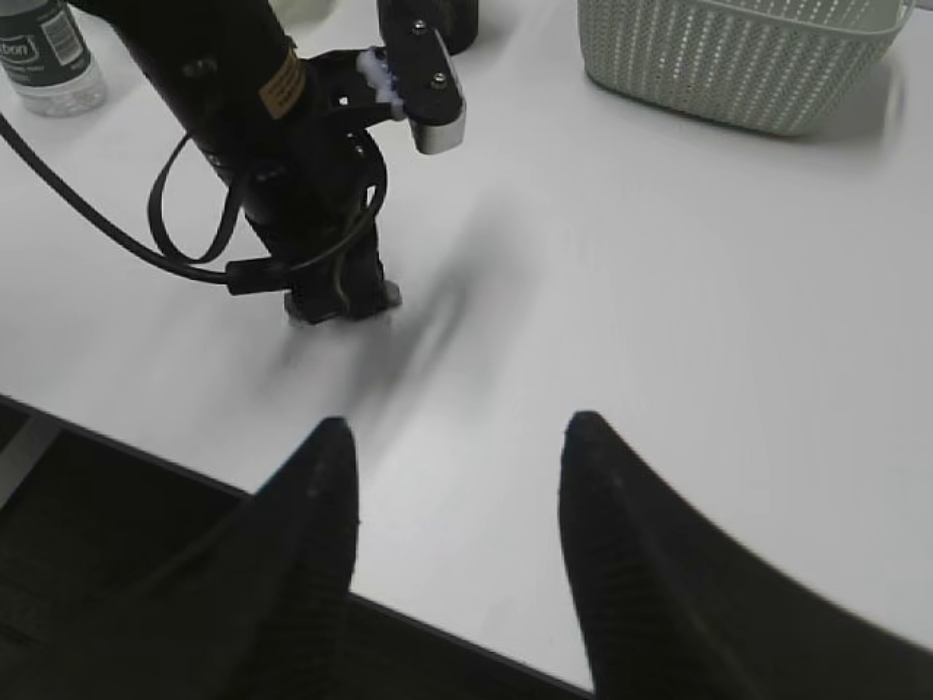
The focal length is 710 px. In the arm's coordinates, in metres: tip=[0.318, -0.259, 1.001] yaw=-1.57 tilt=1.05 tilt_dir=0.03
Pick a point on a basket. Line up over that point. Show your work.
Basket: pixel (768, 66)
Where the gripper would land: (482, 685)
Offset right in the image ~ 0.181 m
Offset up in the image ~ 0.323 m
Image right, in the arm's axes = (cos(yaw), sin(yaw)) = (cos(-1.57), sin(-1.57)) = (0.001, -1.000)
Image up, in the arm's axes = (-sin(yaw), cos(yaw)) = (1.000, 0.001)
Move = offset right * image right + offset up * image up = 0.181 * (0.001, -1.000) + 0.323 * (1.000, 0.001) = (0.323, -0.181) m
New position = tip + move = (0.318, -0.259) + (0.323, -0.181) = (0.641, -0.440) m
Distance to move = sqrt(0.323**2 + (-0.181)**2) = 0.370 m
Lined up before the move (within 0.02 m)? 0.370 >= 0.02, so no
